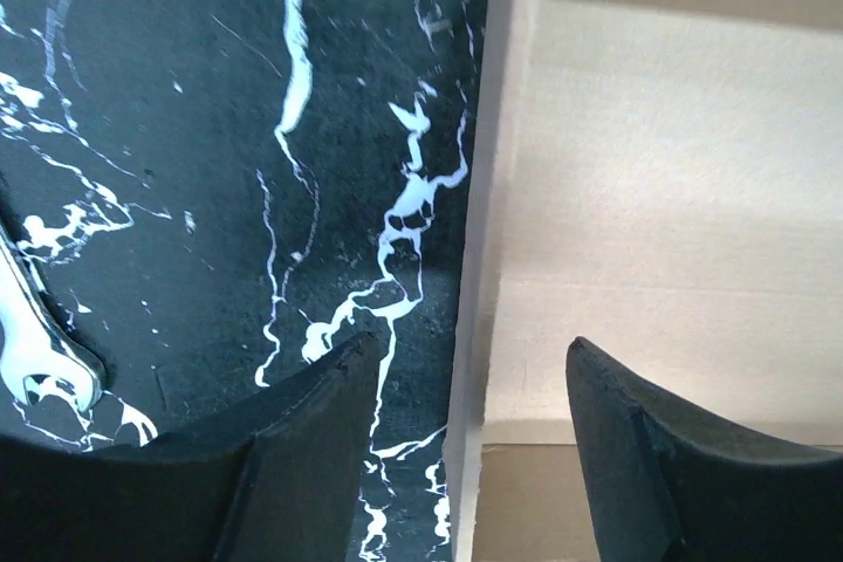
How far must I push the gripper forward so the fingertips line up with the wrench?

1.8 cm

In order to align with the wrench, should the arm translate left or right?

left

